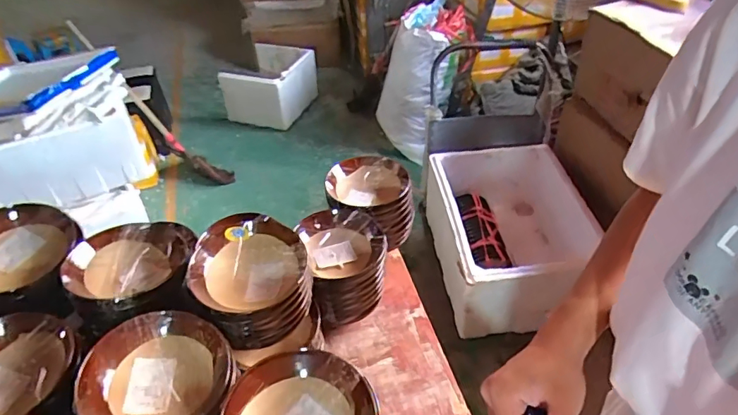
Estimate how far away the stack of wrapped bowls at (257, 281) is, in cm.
69.0
